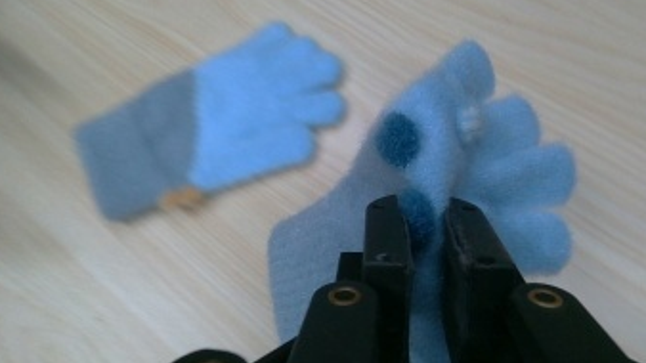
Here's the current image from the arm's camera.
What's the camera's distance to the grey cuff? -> 20.1 cm.
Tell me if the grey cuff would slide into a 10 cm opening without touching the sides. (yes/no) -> Yes.
